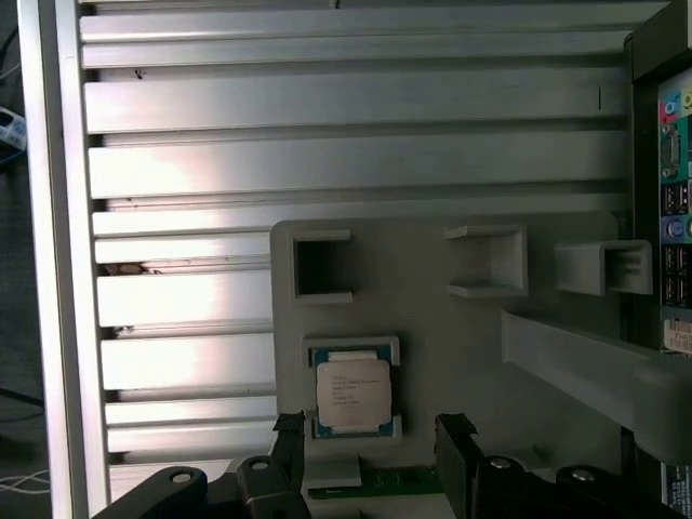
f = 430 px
Please tell me the depth of the cpu seen at (354, 395) as seen from the camera. Use millimeters.
=> 249 mm.
Tell me if the grey moulded plastic tray seen at (433, 324) is beyond 450 mm from the camera.
=> Nope.
How far back from the lens is pixel (120, 27)? Use millimeters.
=> 258 mm.
Guess how far pixel (589, 216) is from the lens. Use millimeters.
=> 265 mm.
Let me check the distance from the cpu seen at (354, 395) to the grey moulded plastic tray seen at (433, 324). Use millimeters.
=> 64 mm.
Identify the one closer to the camera: pixel (300, 434) or pixel (417, 189).
=> Pixel (300, 434).
